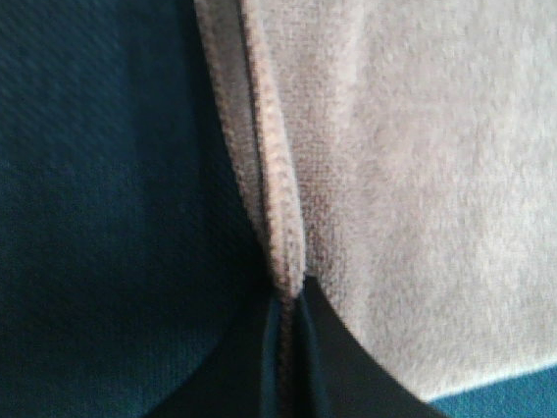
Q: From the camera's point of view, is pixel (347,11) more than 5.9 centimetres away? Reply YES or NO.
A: YES
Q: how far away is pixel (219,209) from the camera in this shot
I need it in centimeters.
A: It's 11.0 centimetres away.
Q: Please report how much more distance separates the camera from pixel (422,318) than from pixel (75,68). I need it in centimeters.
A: Roughly 4.0 centimetres.
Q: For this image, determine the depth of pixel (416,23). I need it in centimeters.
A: 12.6 centimetres, roughly.
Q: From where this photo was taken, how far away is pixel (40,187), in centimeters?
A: Pixel (40,187) sits about 9.5 centimetres away.
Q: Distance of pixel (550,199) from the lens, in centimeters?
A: Around 15.0 centimetres.
